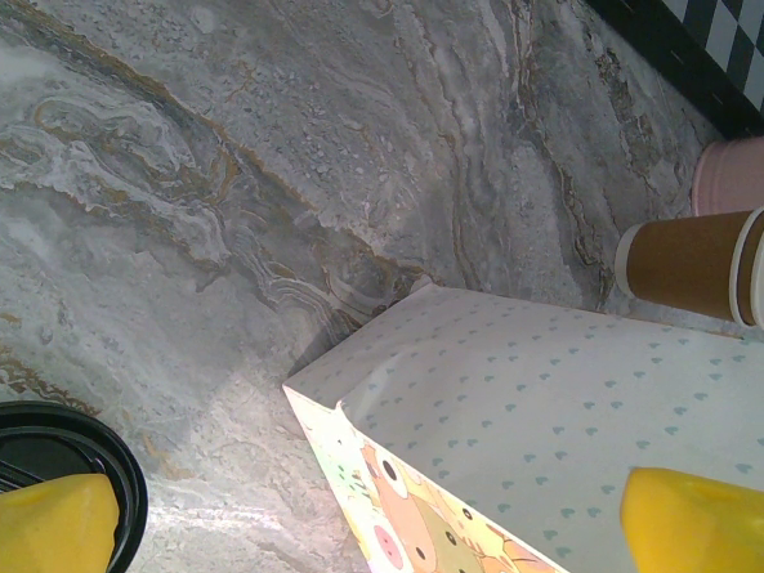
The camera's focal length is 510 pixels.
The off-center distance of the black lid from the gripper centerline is 13.4 centimetres to the left.
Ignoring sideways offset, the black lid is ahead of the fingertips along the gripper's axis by 7.4 centimetres.
